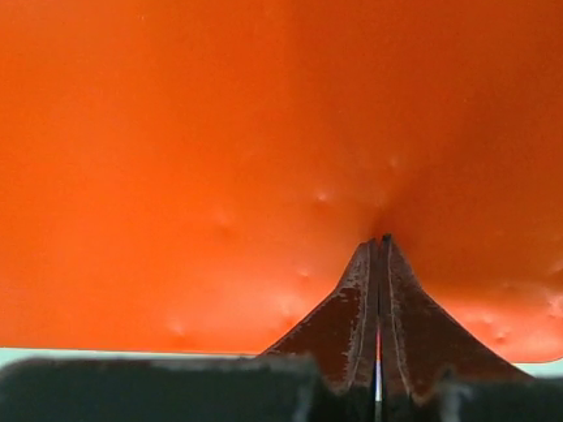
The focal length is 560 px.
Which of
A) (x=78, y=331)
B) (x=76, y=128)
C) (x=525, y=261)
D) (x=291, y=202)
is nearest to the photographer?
(x=525, y=261)

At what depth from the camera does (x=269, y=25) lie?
0.177m

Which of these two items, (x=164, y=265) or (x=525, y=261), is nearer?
(x=525, y=261)

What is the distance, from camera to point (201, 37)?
7.31 inches

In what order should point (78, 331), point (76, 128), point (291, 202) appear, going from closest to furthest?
point (291, 202), point (76, 128), point (78, 331)

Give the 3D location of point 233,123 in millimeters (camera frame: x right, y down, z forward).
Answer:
(-15, -29, 188)

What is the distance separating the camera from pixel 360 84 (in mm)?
170

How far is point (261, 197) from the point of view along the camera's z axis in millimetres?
190

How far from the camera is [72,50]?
20.1cm

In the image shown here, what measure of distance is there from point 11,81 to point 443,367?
190 mm

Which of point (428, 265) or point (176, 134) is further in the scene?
point (176, 134)

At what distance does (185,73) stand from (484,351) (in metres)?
0.143

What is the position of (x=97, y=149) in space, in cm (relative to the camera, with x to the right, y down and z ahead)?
(-6.2, -2.2, 20.8)

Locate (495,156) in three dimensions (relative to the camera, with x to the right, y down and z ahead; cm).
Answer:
(6.4, -1.6, 15.9)

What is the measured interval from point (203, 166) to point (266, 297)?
49 mm

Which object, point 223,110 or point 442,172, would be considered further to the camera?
point 223,110

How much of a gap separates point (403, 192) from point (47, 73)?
12.8 cm

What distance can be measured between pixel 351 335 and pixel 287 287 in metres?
0.106

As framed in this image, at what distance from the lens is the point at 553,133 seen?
0.502ft

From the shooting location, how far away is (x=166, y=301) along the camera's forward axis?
0.213 meters

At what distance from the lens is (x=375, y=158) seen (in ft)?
0.567

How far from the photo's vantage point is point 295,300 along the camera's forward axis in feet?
0.634

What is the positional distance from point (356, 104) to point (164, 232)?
0.082 metres
